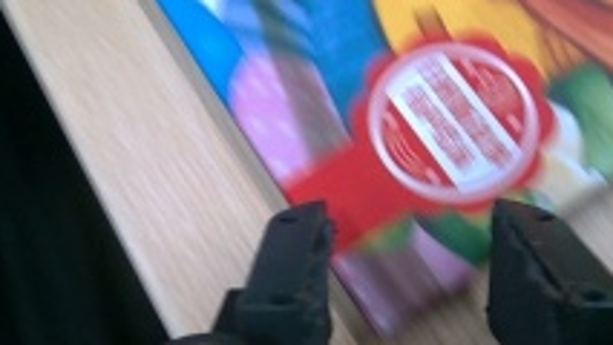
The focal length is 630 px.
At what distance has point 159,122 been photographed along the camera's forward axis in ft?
0.44

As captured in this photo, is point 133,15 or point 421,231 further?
point 133,15

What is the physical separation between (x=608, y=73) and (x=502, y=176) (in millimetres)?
27

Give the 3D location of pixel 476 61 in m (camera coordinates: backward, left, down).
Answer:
(-0.111, -0.031, -0.020)

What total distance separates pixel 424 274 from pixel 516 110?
3.3cm

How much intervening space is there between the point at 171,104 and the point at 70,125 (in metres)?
0.02

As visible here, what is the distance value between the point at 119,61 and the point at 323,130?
0.06 m

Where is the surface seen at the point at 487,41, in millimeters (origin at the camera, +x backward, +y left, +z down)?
(-112, -33, -24)

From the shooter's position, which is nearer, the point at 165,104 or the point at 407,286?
the point at 407,286

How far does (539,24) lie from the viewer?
0.11 meters

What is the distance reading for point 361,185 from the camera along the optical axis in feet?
0.35

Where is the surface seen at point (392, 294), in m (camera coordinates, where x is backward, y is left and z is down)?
(-0.101, -0.014, 0.020)

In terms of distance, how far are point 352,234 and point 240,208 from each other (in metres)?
0.03

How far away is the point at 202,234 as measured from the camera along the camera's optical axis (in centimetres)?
12.5

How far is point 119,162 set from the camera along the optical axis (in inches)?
5.24

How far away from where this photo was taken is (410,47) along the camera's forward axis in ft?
0.37

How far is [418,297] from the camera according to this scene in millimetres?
101

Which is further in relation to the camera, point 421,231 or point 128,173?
point 128,173

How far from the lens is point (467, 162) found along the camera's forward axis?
0.11 metres

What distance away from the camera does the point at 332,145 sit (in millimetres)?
110
